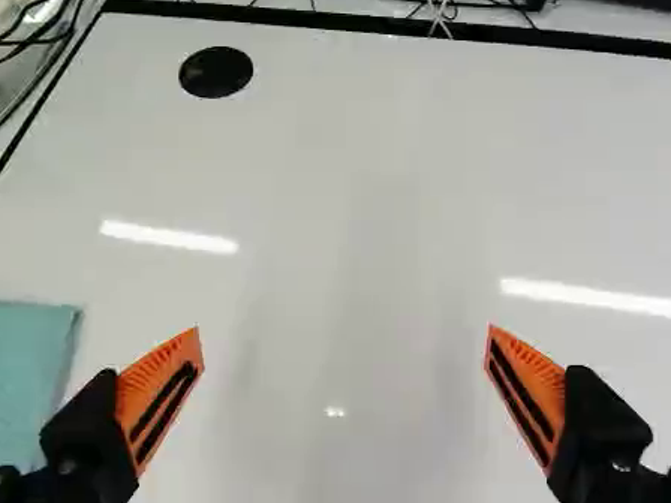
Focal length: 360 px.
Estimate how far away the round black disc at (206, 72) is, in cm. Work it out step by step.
Physical size ≈ 8.5 cm
Endpoints: (180, 72), (252, 72)
Size in pixels = 252 − 180 = 72 px
Distance = focal length × physical size ÷ size in pixels = 360 × 8.5 ÷ 72 = 42.5 cm
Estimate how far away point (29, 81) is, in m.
0.47
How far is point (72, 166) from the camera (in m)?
0.36
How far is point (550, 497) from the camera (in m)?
0.25
